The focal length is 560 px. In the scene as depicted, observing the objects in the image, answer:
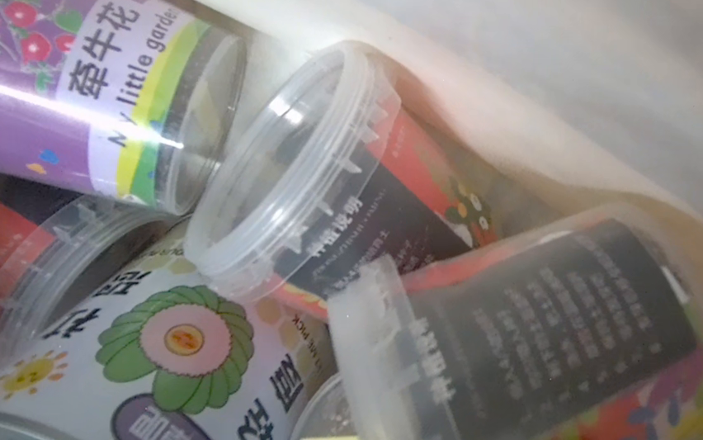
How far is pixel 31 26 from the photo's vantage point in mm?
152

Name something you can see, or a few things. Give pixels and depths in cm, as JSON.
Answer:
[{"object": "purple jar", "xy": [46, 87], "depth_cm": 15.2}]

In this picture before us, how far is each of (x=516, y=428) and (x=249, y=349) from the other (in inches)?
3.17

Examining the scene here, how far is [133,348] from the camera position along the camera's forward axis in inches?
5.72

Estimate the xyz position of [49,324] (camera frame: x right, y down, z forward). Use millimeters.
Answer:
(-74, 25, 171)

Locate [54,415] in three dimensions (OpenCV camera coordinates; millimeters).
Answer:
(-57, 36, 134)

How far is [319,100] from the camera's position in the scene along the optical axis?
13.7 cm

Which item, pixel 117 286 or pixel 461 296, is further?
pixel 117 286

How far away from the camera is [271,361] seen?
0.15 m

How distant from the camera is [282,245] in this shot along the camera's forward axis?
0.13m

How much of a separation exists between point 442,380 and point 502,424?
1.2 centimetres

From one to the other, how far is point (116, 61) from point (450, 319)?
102 millimetres

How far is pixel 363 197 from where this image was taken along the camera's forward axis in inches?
4.85

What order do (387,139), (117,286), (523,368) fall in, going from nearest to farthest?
1. (523,368)
2. (387,139)
3. (117,286)

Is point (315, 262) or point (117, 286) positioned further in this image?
point (117, 286)

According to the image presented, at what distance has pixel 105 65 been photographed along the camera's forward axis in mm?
150

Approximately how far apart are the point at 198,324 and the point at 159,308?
1.0cm

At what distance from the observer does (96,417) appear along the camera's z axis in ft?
0.44
